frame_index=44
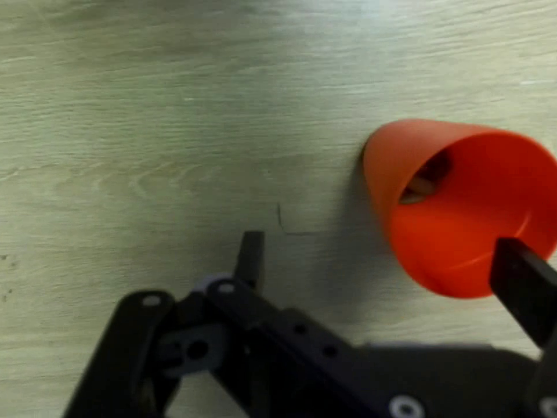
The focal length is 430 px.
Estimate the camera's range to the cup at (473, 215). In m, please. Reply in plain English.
From the lens, the cup at (473, 215) is about 0.250 metres away.
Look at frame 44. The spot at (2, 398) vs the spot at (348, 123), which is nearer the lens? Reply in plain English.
From the camera's viewpoint, the closer of the spot at (2, 398) and the spot at (348, 123) is the spot at (348, 123).
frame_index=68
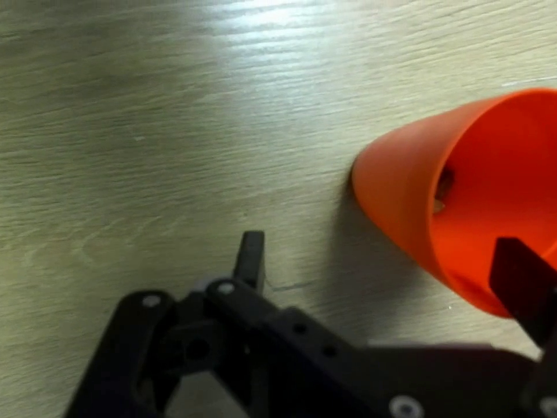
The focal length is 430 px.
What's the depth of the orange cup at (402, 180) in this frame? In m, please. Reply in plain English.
The distance between the lens and the orange cup at (402, 180) is 0.171 metres.
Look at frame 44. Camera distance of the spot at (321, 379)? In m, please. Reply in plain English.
In camera coordinates, the spot at (321, 379) has a depth of 0.080 metres.
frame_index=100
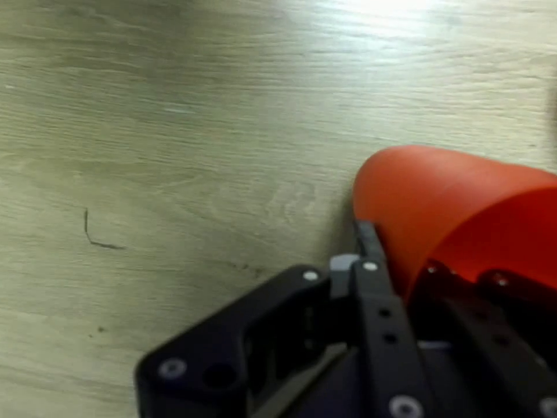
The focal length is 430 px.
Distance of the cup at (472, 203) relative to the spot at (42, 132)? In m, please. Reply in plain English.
Measured in 3D, the distance from the spot at (42, 132) to the cup at (472, 203) is 0.297 metres.
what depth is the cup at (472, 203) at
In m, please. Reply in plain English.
Seen from the camera, the cup at (472, 203) lies at a depth of 0.125 metres.
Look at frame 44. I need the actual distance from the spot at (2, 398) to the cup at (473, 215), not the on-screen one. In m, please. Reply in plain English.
The direct distance between the spot at (2, 398) and the cup at (473, 215) works out to 0.414 metres.
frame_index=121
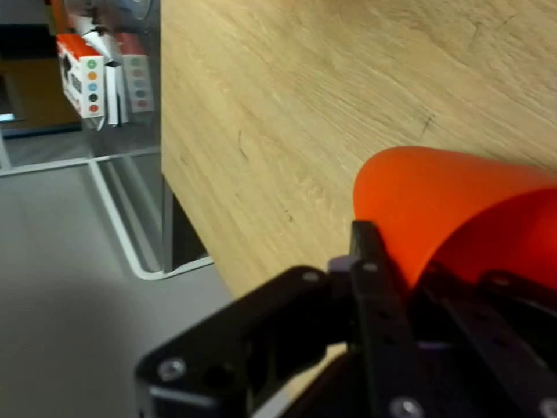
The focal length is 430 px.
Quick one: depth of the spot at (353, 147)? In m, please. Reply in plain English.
From the look of it, the spot at (353, 147) is 0.349 metres from the camera.
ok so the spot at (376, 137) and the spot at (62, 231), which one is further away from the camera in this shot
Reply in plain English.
Comparing the spot at (376, 137) with the spot at (62, 231), the object at greater depth is the spot at (62, 231).
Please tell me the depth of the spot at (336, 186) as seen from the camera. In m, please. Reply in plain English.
The z-distance from the camera to the spot at (336, 186) is 0.383 metres.
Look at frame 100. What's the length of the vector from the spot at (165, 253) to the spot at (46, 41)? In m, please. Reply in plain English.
The spot at (165, 253) and the spot at (46, 41) sit about 0.167 metres from each other.
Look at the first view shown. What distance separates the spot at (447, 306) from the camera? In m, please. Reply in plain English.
The distance from the camera to the spot at (447, 306) is 0.356 metres.
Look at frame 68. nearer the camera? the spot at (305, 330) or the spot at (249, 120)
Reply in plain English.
Between the spot at (305, 330) and the spot at (249, 120), the lens is nearest to the spot at (305, 330).
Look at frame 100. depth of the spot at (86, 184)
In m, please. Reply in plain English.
From the lens, the spot at (86, 184) is about 0.316 metres away.
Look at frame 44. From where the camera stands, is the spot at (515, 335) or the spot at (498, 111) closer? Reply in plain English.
Between the spot at (515, 335) and the spot at (498, 111), the one that comes first in depth is the spot at (498, 111).
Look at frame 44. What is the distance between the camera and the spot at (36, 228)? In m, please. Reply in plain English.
The spot at (36, 228) sits 0.328 metres from the camera.
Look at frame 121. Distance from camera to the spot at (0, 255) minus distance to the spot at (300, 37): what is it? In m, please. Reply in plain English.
Along the optical axis, the spot at (0, 255) is offset behind the spot at (300, 37) by 0.922 metres.
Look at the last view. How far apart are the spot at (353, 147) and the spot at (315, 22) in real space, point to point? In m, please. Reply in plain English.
The spot at (315, 22) lies at a distance from the spot at (353, 147) of about 0.108 metres.
